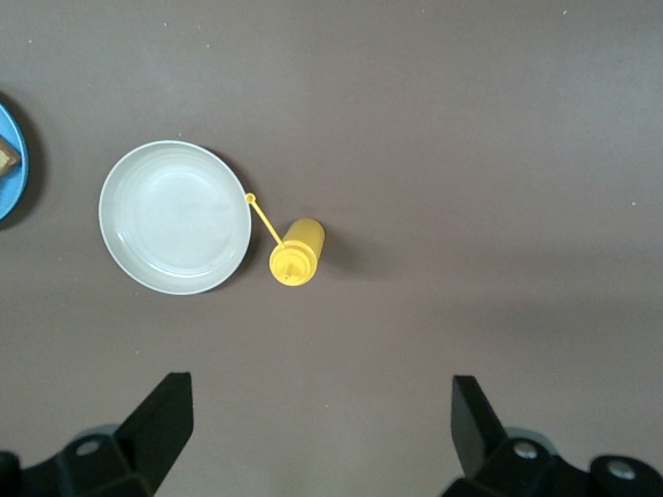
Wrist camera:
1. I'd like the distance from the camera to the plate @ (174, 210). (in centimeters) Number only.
58.1
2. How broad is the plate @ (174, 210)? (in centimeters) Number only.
19.6
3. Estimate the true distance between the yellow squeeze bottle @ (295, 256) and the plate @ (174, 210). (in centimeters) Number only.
23.5
